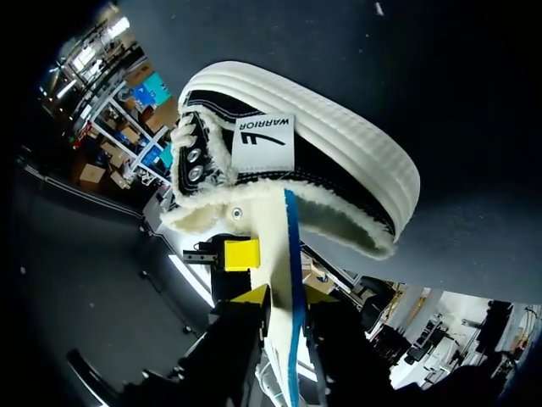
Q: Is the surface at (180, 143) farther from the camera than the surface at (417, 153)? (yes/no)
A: yes
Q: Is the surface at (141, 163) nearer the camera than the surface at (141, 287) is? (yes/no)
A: yes
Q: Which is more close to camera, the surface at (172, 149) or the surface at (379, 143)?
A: The surface at (379, 143), by the look of it.
